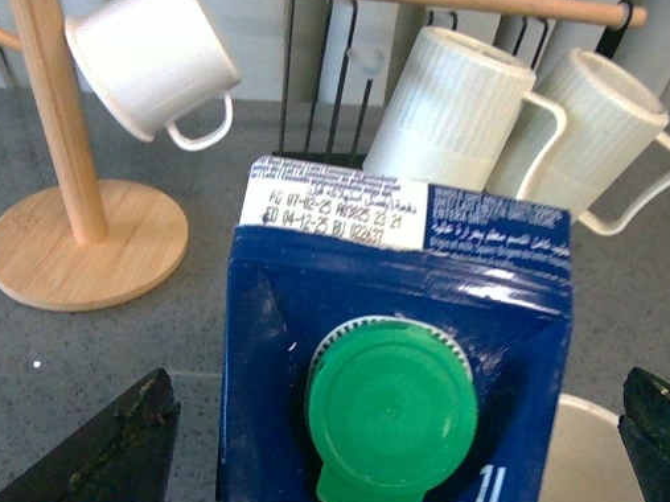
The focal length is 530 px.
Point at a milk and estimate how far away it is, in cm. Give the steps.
Location: (395, 403)
Edges: (224, 358), (560, 387)
Apparent span = √((560 − 224)² + (387 − 358)²) = 337 px
Physical span ≈ 6.1 cm
Distance = focal length × physical span / apparent span = 530 × 6.1 / 337 = 9.6 cm
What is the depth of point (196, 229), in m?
0.392
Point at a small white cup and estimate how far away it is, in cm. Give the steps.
Location: (157, 52)
Edges: (101, 101), (220, 40)
Apparent span = √((220 − 101)² + (101 − 40)²) = 134 px
Physical span ≈ 6.8 cm
Distance = focal length × physical span / apparent span = 530 × 6.8 / 134 = 26.9 cm
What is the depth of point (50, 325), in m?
0.313
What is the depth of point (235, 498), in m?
0.093
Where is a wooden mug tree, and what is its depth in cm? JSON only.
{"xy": [50, 111], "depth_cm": 28.5}
